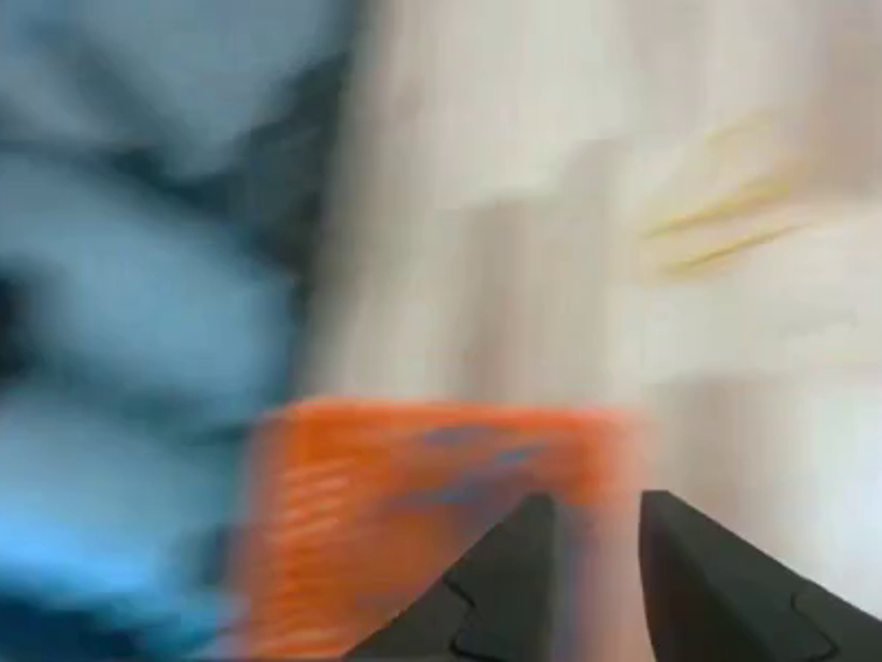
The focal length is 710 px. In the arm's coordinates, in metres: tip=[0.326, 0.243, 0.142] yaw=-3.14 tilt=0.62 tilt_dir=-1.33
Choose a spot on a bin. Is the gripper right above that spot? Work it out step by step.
Bin: at (423, 523)
Spot straight below the gripper: (630, 551)
Offset right in the image ≈ -0.076 m
Offset up in the image ≈ 0.010 m
Image right, in the arm's axes = (cos(yaw), sin(yaw)) = (cos(-3.14), sin(-3.14)) = (-1.000, -0.002)
Image up, in the arm's axes = (-sin(yaw), cos(yaw)) = (0.002, -1.000)
Move = offset right × image right + offset up × image up = -0.076 × (-1.000, -0.002) + 0.010 × (0.002, -1.000) = (0.076, -0.010) m
Target = tip + move = (0.326, 0.243) + (0.076, -0.010) = (0.402, 0.233) m
Distance to move = √(0.076² + (-0.010)²) = 0.077 m
Lined up (within 0.02 m)? 0.077 ≥ 0.02, so no
